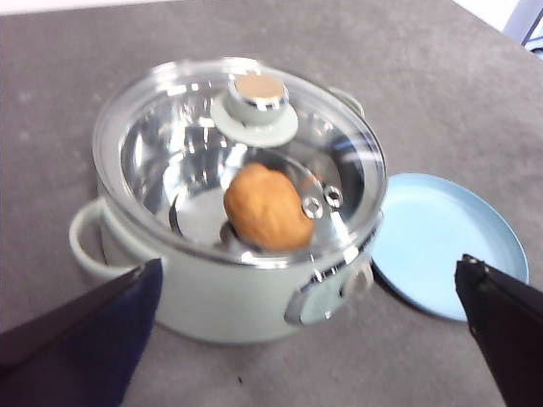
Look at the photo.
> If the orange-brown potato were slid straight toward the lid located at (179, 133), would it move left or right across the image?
left
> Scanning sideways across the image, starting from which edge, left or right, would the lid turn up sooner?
left
